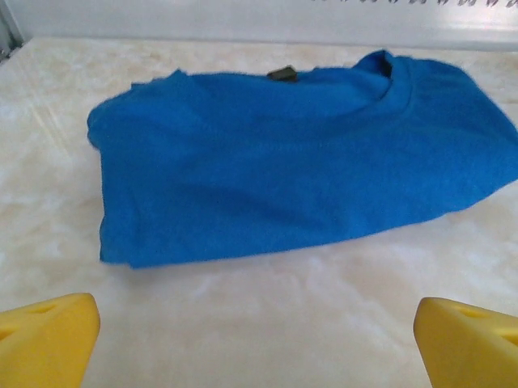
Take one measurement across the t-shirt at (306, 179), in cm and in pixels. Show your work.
Actual span ≈ 9.6 cm
Endpoints: (296, 81), (314, 245)
Span in the image = √((314 - 296)² + (245 - 81)²) = 165 px
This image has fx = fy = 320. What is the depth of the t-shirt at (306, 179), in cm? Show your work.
Distance from the camera = focal length × actual span / span in the image = 320 × 9.6 / 165 = 18.6 cm
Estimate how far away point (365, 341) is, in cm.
15.2
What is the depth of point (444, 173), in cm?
16.9
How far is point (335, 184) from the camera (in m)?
0.17
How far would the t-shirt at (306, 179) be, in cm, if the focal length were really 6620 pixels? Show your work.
Distance from the camera = focal length × actual span / span in the image = 6620 × 9.6 / 165 = 385.2 cm
